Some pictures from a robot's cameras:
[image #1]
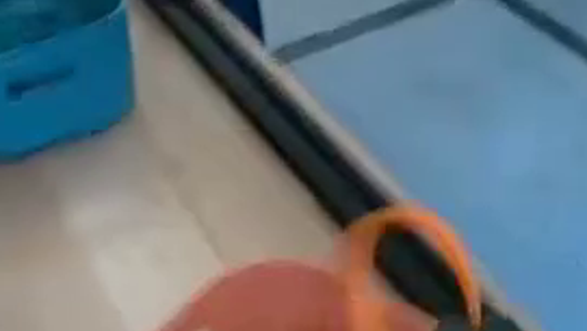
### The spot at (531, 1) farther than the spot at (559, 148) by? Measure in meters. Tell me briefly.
0.44 meters behind.

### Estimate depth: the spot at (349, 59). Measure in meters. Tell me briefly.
That's 1.79 meters.

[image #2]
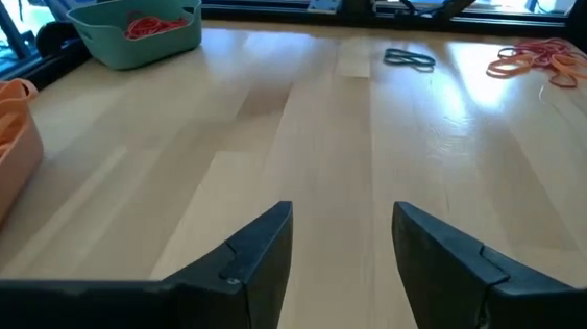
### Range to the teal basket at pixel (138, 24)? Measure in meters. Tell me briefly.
It's roughly 0.45 meters from the lens.

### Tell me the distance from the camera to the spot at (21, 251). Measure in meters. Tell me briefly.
It's about 0.23 meters away.

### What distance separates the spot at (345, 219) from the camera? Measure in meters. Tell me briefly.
Somewhere near 0.24 meters.

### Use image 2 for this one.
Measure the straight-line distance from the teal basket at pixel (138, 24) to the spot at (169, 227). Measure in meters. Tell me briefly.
Straight line: 0.33 meters.

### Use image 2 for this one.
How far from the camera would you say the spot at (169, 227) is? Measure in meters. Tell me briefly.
Maybe 0.24 meters.

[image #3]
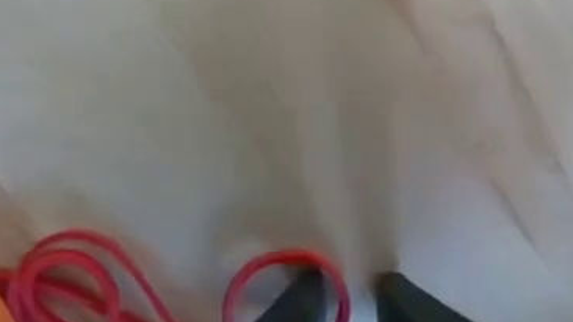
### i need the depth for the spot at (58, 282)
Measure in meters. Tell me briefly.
Somewhere near 0.10 meters.

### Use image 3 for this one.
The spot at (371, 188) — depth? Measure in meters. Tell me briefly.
It's 0.09 meters away.

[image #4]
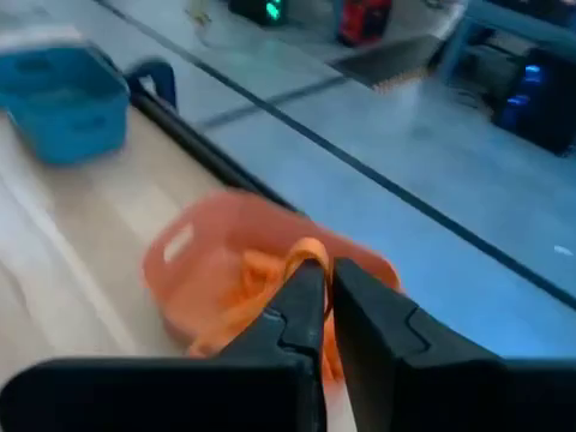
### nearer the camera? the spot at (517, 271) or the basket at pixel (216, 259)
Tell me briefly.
It looks like the basket at pixel (216, 259) is nearer.

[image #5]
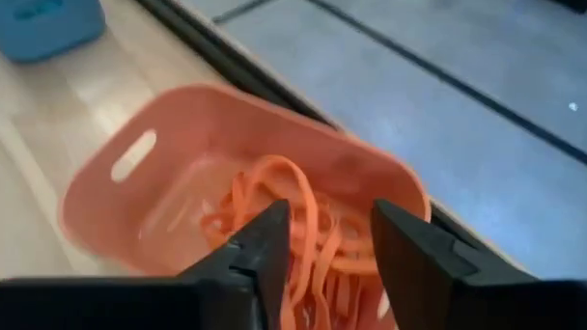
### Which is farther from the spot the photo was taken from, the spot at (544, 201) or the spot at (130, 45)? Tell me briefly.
The spot at (544, 201) is the more distant one.

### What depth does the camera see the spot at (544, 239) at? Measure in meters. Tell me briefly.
Roughly 1.08 meters from the viewpoint.

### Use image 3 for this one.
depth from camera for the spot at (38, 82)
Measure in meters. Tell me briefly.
0.09 meters from the camera.

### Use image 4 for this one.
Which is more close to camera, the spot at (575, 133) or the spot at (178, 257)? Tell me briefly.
Should be the spot at (178, 257).

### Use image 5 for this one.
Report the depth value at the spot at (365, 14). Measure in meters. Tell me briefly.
It's about 1.72 meters away.

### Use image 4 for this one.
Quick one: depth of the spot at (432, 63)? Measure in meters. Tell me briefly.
Somewhere near 2.86 meters.

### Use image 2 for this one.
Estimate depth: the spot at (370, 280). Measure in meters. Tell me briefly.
It's roughly 0.21 meters from the lens.

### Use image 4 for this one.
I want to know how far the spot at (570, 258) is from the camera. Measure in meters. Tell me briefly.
The depth is 1.62 meters.

